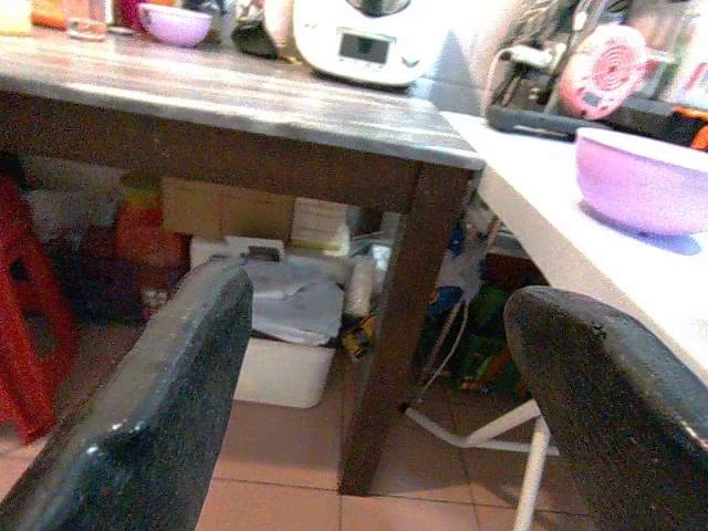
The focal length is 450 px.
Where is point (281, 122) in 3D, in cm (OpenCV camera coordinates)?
(-8.4, -15.6, 49.1)

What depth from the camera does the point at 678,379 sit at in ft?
0.209

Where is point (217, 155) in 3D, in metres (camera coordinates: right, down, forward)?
(-0.166, -0.128, 0.527)

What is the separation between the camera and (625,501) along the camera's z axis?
67 millimetres

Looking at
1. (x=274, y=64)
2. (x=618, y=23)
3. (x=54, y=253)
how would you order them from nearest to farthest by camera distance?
(x=618, y=23)
(x=274, y=64)
(x=54, y=253)

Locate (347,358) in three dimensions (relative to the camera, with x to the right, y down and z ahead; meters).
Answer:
(-0.028, 0.258, 1.227)

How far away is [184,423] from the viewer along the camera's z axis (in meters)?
0.064

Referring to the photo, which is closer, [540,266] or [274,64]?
[540,266]

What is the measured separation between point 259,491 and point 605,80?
99.0 cm

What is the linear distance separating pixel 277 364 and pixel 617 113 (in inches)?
33.41

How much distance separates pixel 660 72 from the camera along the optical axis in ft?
2.724

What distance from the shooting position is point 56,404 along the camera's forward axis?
0.955 meters

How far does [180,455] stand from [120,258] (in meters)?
1.218

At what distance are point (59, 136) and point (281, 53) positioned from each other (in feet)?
2.053

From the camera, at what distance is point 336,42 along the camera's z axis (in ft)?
2.726

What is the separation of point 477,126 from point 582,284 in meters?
0.491

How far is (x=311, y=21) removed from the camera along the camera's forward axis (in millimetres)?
835

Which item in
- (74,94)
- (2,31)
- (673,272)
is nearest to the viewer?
(673,272)

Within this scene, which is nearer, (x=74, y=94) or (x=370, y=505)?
(x=74, y=94)

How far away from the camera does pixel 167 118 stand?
0.500 m

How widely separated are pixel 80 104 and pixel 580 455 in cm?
58.0

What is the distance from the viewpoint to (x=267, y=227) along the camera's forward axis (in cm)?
108.6

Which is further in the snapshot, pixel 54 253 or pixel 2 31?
pixel 54 253
